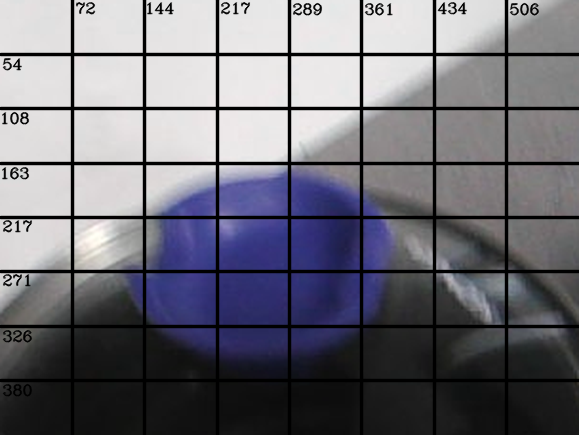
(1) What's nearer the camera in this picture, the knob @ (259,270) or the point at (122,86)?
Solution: The knob @ (259,270).
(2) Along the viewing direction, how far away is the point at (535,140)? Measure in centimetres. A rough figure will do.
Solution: 59cm.
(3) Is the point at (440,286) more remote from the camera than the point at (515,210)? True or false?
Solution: False.
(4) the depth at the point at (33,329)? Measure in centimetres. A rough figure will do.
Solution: 27cm.
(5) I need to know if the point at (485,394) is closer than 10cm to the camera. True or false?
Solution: False.
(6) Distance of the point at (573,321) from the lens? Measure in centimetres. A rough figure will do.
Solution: 24cm.
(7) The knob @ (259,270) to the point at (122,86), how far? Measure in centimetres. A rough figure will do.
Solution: 29cm.
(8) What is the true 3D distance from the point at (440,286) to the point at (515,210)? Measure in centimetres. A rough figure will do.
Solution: 30cm.
